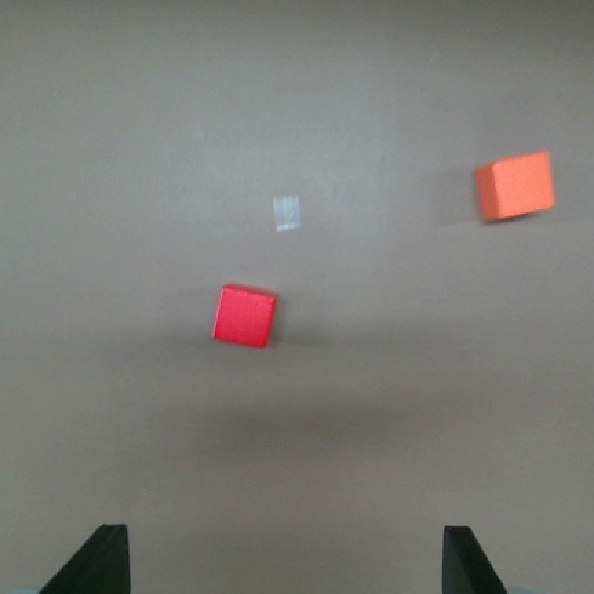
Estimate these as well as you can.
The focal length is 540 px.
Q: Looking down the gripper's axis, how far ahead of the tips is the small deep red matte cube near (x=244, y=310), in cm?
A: 31.8 cm.
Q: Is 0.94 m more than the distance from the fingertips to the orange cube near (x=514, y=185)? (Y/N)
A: Y.
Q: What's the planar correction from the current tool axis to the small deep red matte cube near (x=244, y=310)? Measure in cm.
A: Left 5.8 cm / up 5.8 cm.
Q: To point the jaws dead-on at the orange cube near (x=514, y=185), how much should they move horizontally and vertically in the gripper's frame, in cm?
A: Right 18.1 cm / up 16.8 cm.
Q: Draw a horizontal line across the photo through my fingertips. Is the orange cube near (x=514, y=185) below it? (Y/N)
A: N.
